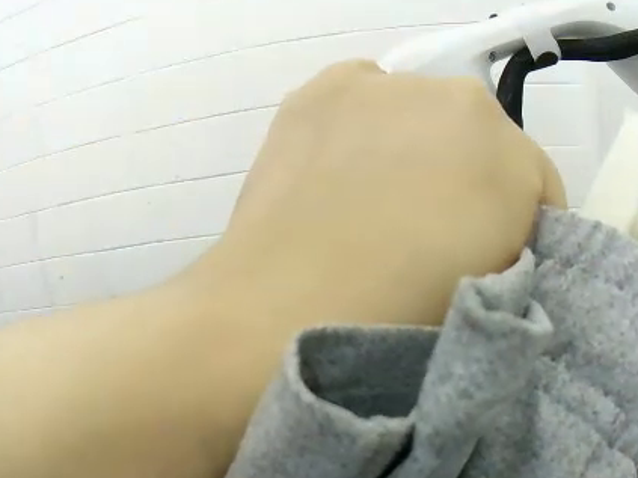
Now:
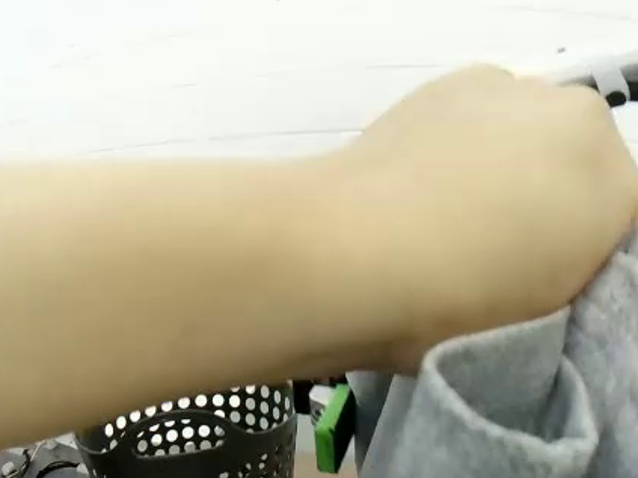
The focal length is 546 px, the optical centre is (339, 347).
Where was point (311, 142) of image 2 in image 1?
[239, 121]
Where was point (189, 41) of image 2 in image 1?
[105, 37]
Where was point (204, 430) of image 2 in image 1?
hidden
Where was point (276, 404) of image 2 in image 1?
hidden
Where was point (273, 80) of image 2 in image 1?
[194, 65]
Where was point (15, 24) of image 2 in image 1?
out of view
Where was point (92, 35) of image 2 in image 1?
[9, 45]
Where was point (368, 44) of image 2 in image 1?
[285, 16]
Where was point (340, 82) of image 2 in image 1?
[261, 57]
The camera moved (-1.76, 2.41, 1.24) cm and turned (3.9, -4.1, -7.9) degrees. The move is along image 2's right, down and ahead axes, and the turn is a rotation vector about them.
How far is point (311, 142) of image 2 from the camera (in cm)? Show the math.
In image 1: (239, 121)
Lens distortion: too large to triangulate
Depth by eye ≈ 173.9 cm
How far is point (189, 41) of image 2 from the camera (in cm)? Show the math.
In image 1: (105, 37)
Lens distortion: too large to triangulate
Depth by eye ≈ 170.0 cm
